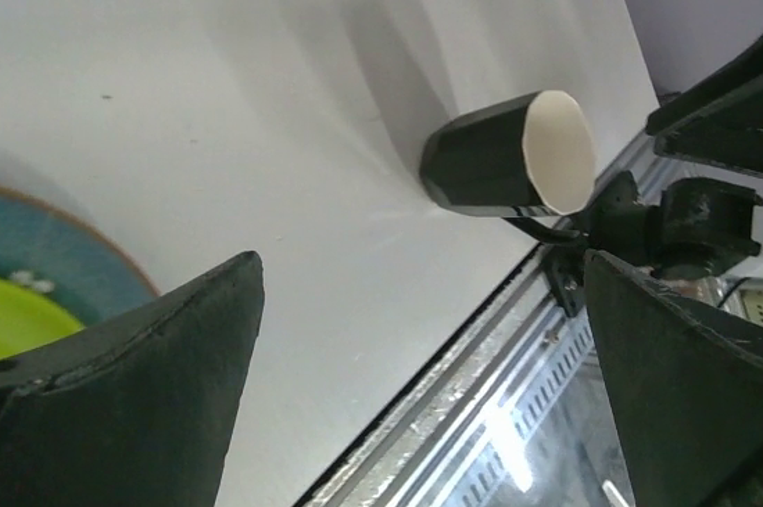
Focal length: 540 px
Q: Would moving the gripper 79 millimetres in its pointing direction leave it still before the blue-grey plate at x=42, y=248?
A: nope
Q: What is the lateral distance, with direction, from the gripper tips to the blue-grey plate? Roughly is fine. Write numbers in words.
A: left one hundred sixty-seven millimetres
